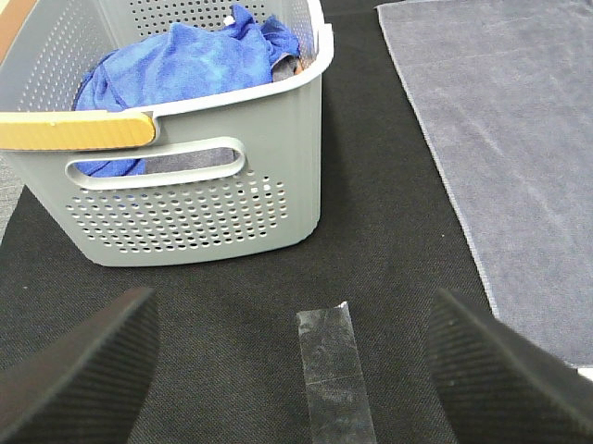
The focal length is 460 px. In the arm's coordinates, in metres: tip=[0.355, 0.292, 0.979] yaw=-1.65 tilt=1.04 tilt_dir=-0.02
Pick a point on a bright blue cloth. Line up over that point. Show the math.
Bright blue cloth: pixel (186, 65)
Going straight down, the gripper lands: below the picture
Error right in the picture ≈ -0.125 m
Error up in the picture ≈ 0.365 m
Picture right, in the arm's axes = (cos(yaw), sin(yaw)) = (cos(-1.65), sin(-1.65)) = (-0.079, -0.997)
Picture up, in the arm's axes = (-sin(yaw), cos(yaw)) = (0.997, -0.079)
Move = error right * picture right + error up * picture up = -0.125 * (-0.079, -0.997) + 0.365 * (0.997, -0.079) = (0.374, 0.096) m
Target = tip + move = (0.355, 0.292) + (0.374, 0.096) = (0.729, 0.388) m
Length of the move = sqrt(0.374^2 + 0.096^2) = 0.386 m
Lined up to begin with (within 0.02 m)? 0.386 >= 0.02, so no
